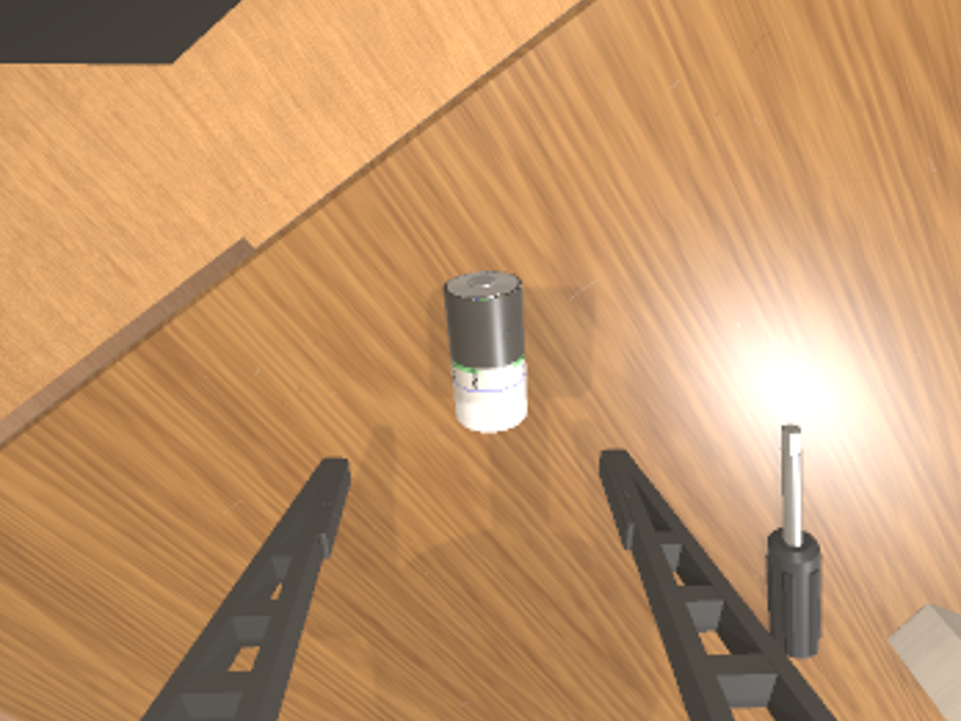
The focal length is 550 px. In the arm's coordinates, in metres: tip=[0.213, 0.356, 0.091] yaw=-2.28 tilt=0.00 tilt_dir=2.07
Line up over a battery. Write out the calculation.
Battery: pixel (487, 349)
Where the gripper would land: (472, 368)
Gap right in the image ≈ 0.006 m
Gap up in the image ≈ 0.007 m
Image right, in the arm's axes = (cos(yaw), sin(yaw)) = (cos(-2.28), sin(-2.28)) = (-0.651, -0.759)
Image up, in the arm's axes = (-sin(yaw), cos(yaw)) = (0.759, -0.651)
Move = gap right × image right + gap up × image up = 0.006 × (-0.651, -0.759) + 0.007 × (0.759, -0.651) = (0.001, -0.009) m
New position = tip + move = (0.213, 0.356) + (0.001, -0.009) = (0.214, 0.347) m
Length of the move = √(0.001² + (-0.009)²) = 0.009 m
Already lined up (within 0.02 m)? 0.009 < 0.02, so yes
